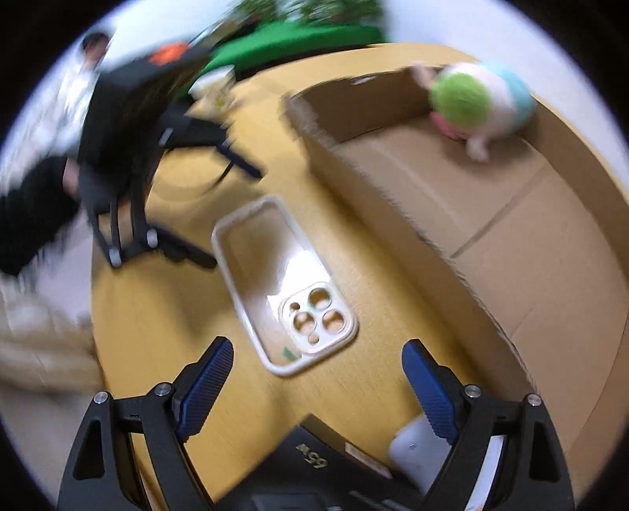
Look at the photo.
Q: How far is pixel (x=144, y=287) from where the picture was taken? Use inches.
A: Approx. 8.4 in.
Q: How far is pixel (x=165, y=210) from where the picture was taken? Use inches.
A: Approx. 10.0 in.
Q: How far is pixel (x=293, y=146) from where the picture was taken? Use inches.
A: Approx. 10.5 in.
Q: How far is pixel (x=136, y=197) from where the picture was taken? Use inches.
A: Approx. 5.2 in.
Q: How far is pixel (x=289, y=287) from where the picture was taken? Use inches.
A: Approx. 7.7 in.
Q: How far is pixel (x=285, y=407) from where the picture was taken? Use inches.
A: Approx. 6.2 in.
